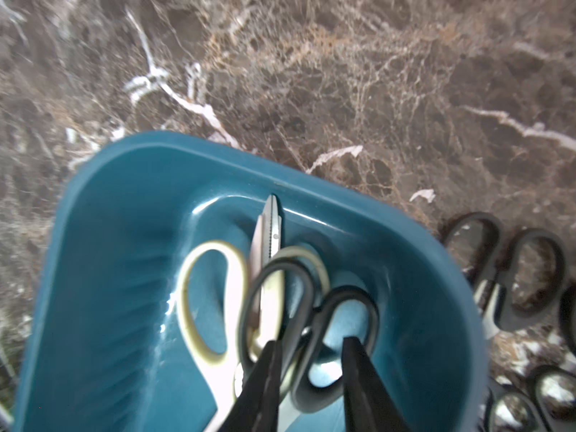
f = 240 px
> how far till the fingertips are even with the storage box at 113,262
Tell me briefly.
Roughly 3.4 cm.
> I need to center on the storage box at 113,262. Shift left or right? Tell me briefly.
Left, judging by the image.
> Quick one: fingertip distance to the cream-handled shears at 235,291? Tell me briefly.
5.5 cm from the fingertips.
> L/R offset to the black-handled scissors at 310,314 from the tips? Tell me briefly.
My estimate is 0.1 cm to the right.
> How far ahead of the fingertips is the black-handled scissors at 310,314, measured along the gripper's pointing direction? Tell me briefly.
Around 2.4 cm forward.
